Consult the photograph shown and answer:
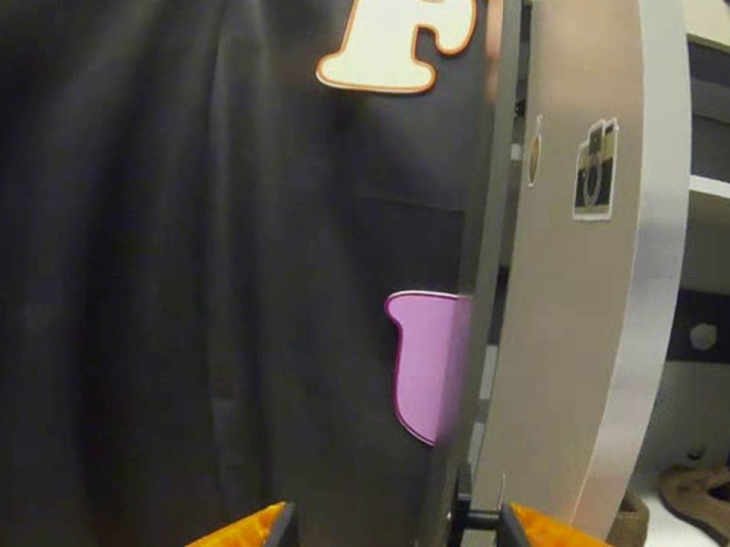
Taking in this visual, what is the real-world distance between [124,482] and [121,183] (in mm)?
503

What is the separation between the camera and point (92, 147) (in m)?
0.539

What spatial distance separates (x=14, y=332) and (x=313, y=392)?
0.446 m

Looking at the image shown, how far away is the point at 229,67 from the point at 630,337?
2.557 feet

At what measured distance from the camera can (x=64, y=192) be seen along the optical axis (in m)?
0.508

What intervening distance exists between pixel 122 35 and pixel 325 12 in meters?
0.322

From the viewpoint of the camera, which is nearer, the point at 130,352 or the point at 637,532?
the point at 637,532

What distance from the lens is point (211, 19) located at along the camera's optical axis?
2.288 ft

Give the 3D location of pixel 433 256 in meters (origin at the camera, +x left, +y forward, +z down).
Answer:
(-0.096, 0.680, -0.027)

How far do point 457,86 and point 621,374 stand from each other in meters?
0.631

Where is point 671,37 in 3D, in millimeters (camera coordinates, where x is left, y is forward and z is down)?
(-90, 110, -83)

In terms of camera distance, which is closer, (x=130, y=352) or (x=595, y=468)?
(x=595, y=468)

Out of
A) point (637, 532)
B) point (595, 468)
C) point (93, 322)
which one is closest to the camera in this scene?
point (595, 468)

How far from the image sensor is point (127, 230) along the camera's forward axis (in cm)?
62.9

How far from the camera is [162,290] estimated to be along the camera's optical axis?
680 mm

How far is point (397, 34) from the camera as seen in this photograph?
67.5cm

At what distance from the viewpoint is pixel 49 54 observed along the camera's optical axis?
1.364 ft

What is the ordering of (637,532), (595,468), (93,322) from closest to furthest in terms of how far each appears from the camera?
(595,468), (637,532), (93,322)

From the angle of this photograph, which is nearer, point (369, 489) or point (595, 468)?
point (595, 468)

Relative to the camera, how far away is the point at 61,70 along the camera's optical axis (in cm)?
44.6

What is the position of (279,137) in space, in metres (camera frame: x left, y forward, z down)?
(0.129, 0.695, -0.230)

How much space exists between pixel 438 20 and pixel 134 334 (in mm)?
704

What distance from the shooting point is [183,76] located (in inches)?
26.36
